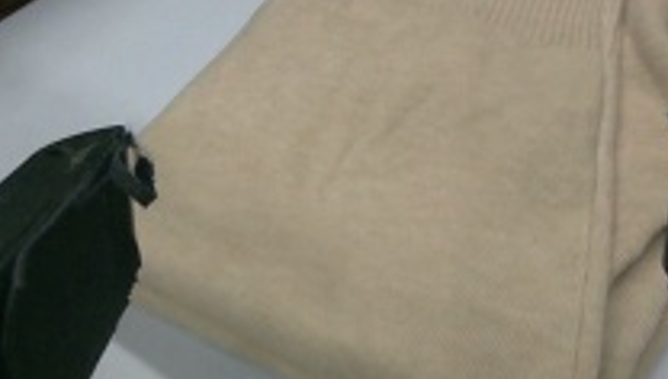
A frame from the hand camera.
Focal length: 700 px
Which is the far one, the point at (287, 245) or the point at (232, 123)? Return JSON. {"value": "point at (232, 123)"}
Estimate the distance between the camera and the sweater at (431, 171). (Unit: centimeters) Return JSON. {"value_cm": 27.1}
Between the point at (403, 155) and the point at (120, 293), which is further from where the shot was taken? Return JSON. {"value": "point at (403, 155)"}
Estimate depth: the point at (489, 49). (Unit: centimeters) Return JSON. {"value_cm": 29.3}
